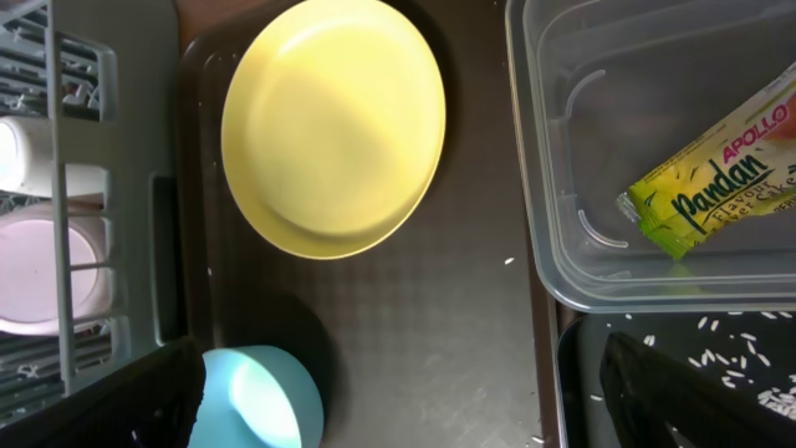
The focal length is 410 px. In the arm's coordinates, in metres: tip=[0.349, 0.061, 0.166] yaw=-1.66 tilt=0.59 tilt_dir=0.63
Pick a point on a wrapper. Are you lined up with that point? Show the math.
Wrapper: at (714, 162)
Spot straight below the gripper: (506, 280)
Gap right in the picture ≈ 0.102 m
Gap up in the picture ≈ 0.065 m
Picture right, in the arm's axes = (cos(yaw), sin(yaw)) = (cos(-1.66), sin(-1.66)) = (-0.089, -0.996)
Picture up, in the arm's axes = (-sin(yaw), cos(yaw)) = (0.996, -0.089)
Move = gap right × picture right + gap up × picture up = 0.102 × (-0.089, -0.996) + 0.065 × (0.996, -0.089) = (0.056, -0.107) m
Goal = tip + move = (0.349, 0.061) + (0.056, -0.107) = (0.405, -0.046) m
Distance to move = √(0.056² + (-0.107)²) = 0.121 m
Lined up (within 0.02 m)? 0.121 ≥ 0.02, so no
